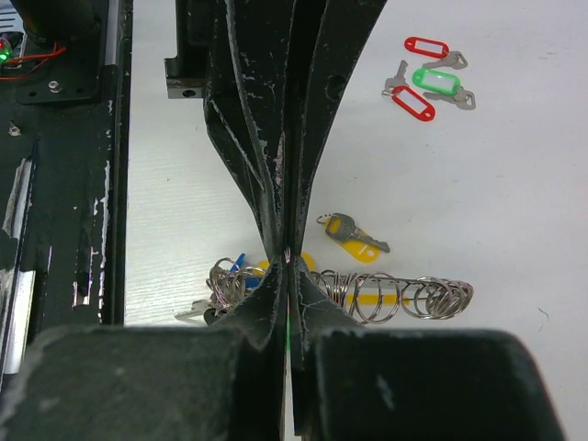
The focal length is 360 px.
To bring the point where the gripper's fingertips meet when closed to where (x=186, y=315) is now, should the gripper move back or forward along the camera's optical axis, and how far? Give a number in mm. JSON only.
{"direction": "forward", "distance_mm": 102}

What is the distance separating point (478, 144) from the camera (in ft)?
1.10

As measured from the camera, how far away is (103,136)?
0.31m

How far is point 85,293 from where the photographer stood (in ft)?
0.83

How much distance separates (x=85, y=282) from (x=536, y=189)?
1.239ft

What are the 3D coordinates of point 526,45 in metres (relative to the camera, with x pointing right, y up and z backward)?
(0.265, 0.200, -0.404)

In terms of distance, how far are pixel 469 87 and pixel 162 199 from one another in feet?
1.05

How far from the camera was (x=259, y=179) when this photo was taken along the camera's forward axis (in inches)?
5.98

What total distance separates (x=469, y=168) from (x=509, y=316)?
5.19 inches

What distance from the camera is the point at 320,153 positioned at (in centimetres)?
14.6

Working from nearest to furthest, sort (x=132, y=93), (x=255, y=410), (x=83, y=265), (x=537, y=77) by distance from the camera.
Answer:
(x=255, y=410)
(x=83, y=265)
(x=132, y=93)
(x=537, y=77)

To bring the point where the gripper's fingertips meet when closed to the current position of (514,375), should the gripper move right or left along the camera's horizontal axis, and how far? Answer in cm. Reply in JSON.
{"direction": "right", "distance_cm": 2.1}

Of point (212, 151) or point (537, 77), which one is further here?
point (537, 77)

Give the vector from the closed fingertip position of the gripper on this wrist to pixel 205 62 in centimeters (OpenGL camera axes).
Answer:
(-3.8, 8.8, -1.0)

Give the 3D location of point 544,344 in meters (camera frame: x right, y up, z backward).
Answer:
(0.182, -0.090, -0.257)

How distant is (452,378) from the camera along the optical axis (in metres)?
0.03

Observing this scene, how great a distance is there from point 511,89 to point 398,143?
152 mm

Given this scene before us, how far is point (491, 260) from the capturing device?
0.28m

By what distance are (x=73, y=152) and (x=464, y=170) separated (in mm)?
342

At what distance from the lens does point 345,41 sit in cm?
11.9

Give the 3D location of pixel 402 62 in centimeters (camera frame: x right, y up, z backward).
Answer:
(11.5, 16.8, -37.7)

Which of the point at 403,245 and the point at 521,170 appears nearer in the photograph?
the point at 403,245

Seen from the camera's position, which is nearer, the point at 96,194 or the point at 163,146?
the point at 96,194

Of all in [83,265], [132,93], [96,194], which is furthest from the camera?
[132,93]

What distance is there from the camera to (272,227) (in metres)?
0.15

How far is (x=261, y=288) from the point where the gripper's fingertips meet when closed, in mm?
46

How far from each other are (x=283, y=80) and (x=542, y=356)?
10.51 inches
